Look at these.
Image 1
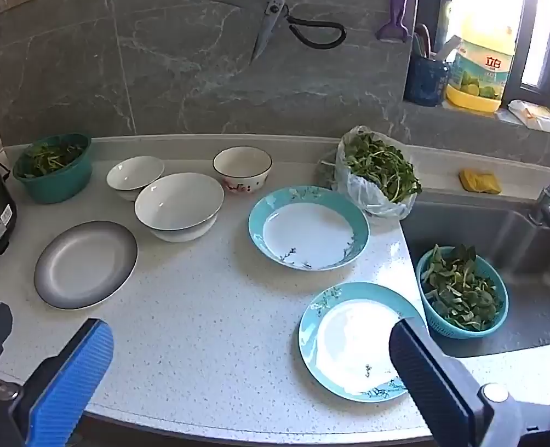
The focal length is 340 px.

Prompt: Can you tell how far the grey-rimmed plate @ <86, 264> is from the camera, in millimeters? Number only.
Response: 520

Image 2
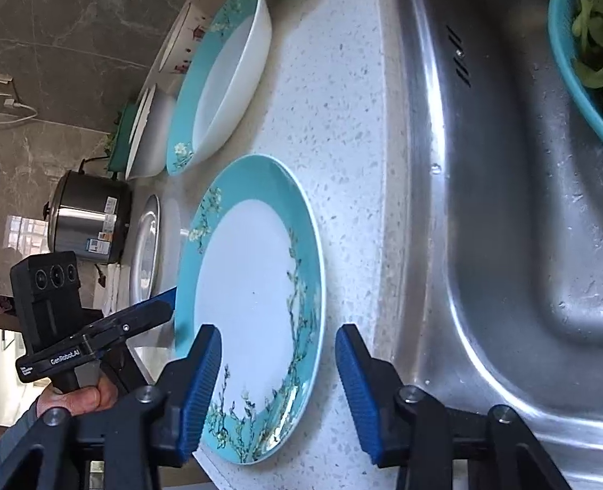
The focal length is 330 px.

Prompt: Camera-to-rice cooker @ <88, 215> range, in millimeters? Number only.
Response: 649

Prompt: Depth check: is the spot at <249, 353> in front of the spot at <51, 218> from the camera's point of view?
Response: Yes.

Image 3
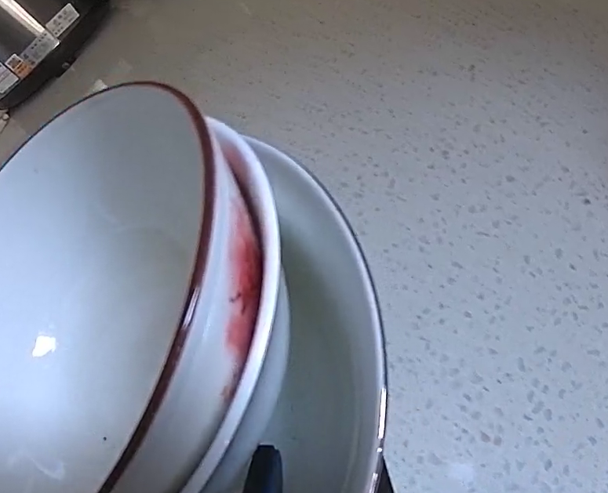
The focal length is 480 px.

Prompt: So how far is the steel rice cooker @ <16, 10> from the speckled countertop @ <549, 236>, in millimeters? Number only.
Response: 605

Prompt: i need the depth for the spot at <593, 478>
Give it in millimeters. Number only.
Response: 125

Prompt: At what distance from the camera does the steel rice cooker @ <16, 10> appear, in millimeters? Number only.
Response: 456

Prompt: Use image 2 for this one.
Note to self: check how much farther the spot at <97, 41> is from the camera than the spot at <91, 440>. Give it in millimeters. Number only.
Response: 385

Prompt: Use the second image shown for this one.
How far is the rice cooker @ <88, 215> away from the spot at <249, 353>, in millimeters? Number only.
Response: 691

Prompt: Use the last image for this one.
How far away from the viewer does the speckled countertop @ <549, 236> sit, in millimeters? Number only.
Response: 176

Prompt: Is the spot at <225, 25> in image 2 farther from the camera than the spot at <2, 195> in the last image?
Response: Yes.

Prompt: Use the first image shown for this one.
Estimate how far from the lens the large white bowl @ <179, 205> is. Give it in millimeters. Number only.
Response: 607

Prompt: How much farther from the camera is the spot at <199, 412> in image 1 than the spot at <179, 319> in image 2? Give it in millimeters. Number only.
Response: 110

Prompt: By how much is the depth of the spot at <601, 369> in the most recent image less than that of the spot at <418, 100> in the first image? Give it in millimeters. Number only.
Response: 520

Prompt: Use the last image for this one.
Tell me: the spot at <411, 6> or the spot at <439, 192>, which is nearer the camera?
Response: spot at <439, 192>

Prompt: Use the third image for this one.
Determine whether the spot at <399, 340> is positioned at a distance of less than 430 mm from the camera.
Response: Yes.

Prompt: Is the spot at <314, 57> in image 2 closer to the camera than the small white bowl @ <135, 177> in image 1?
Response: Yes.

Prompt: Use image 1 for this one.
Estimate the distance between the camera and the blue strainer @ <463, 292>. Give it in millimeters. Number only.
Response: 689

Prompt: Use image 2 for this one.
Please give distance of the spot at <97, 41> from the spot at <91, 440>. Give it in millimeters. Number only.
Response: 679

